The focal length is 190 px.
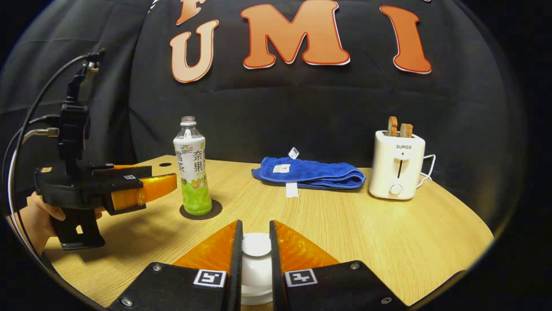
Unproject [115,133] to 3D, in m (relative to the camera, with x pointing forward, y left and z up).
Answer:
(0.658, 0.819, 0.115)

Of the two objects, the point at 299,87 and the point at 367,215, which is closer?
the point at 367,215

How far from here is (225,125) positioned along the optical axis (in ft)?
2.171

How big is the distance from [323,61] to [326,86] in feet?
0.305

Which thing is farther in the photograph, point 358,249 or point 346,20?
point 346,20

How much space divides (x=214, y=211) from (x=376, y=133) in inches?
17.25

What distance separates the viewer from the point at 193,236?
0.800 ft

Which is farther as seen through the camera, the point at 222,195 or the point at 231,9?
the point at 231,9

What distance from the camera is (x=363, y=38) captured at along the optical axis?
16.14 inches

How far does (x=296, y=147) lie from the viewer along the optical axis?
2.030 feet

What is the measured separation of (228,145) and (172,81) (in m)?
0.448

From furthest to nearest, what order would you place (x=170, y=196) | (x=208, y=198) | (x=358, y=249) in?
(x=170, y=196)
(x=208, y=198)
(x=358, y=249)

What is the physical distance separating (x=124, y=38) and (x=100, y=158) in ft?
2.723

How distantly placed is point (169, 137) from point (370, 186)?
84.2cm

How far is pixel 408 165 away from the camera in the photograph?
30.4 cm

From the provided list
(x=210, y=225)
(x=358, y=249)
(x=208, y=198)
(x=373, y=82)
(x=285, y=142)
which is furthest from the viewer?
(x=285, y=142)

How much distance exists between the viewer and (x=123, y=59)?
0.617 metres

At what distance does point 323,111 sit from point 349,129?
0.103 metres

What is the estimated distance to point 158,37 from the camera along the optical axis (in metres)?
0.635

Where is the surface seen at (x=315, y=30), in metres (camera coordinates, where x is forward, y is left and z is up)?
(0.452, -0.146, 0.452)

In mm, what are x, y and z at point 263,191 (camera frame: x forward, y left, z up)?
(440, 29, -100)

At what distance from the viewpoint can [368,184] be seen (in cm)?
44.3

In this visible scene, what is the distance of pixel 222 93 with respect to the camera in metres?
0.620
